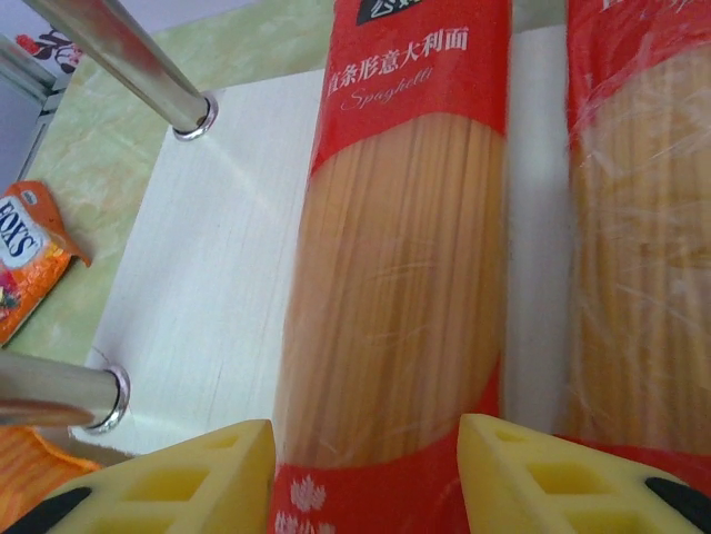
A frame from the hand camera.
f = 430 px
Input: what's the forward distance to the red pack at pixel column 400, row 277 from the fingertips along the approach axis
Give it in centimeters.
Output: 4.9 centimeters from the fingertips.
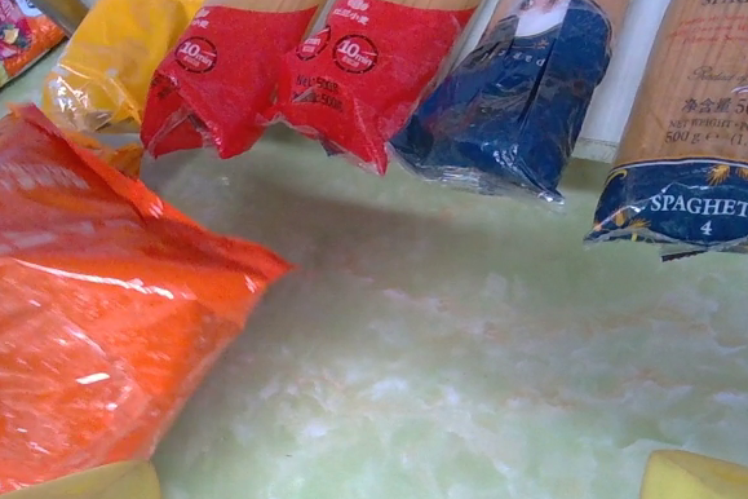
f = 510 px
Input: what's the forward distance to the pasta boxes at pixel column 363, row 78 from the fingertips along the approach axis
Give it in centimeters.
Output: 18.0 centimeters from the fingertips.
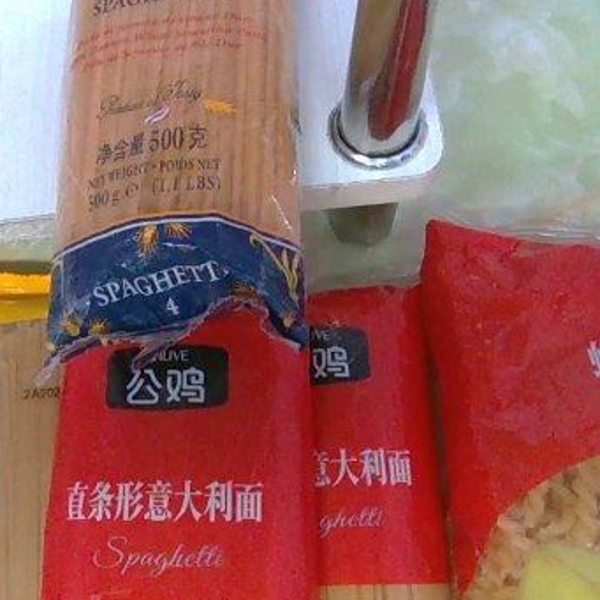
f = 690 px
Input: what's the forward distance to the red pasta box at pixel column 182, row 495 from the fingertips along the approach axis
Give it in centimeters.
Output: 9.5 centimeters from the fingertips.
